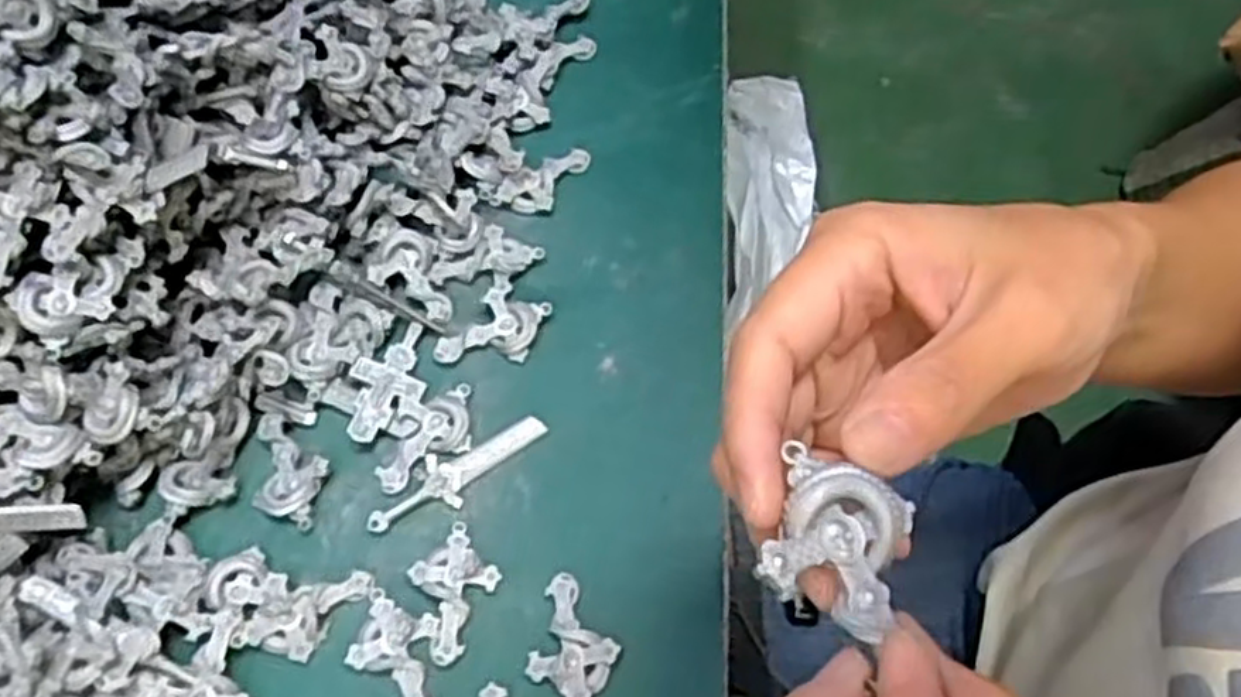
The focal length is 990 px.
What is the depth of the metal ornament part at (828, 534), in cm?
18.7
